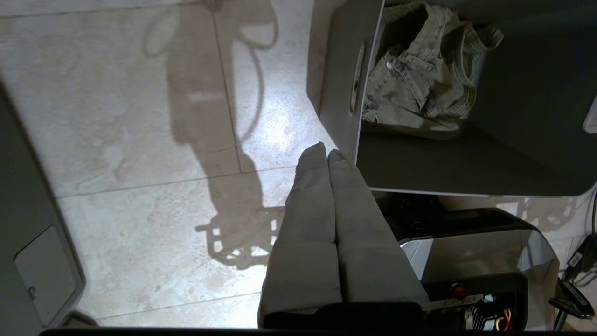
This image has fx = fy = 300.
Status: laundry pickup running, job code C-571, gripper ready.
### What's the depth to the point at column 42, row 270?
590mm

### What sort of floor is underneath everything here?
It's a floor of large, pale beige tiles with thin joints between them.

### What's the depth to the spot at pixel column 252, row 121?
664mm

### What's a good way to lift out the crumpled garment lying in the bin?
Pinch a loose fold from above and lift it slowly so it clears the sides of the bin.

### What's the distance from my viewpoint to the clothes at column 419, row 84?
573mm

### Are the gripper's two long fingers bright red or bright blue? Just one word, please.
Grey

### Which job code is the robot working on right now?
The job code is C-571.

